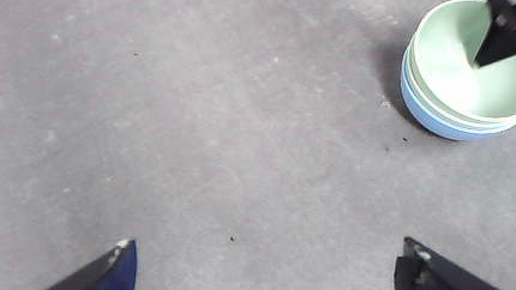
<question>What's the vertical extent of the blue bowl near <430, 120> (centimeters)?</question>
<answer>5.0</answer>
